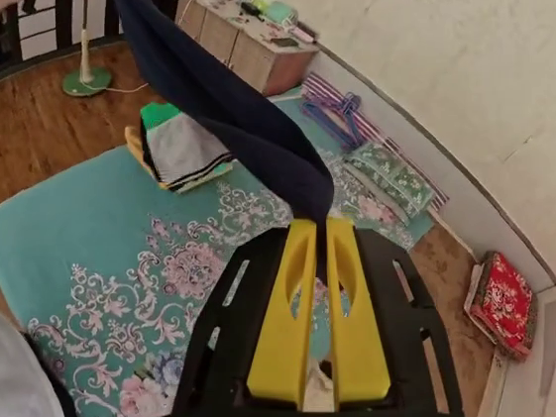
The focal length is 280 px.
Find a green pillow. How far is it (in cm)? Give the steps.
Location: (374, 165)
Edges: (358, 149), (423, 210)
Size in the image = √((423 − 358)² + (210 − 149)²) = 89 px
True size ≈ 50.6 cm
Distance from the camera = focal length × true size / size in the image = 280 × 50.6 / 89 = 159.2 cm
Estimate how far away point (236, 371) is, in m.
0.062
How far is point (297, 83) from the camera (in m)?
1.838
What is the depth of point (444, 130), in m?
1.474
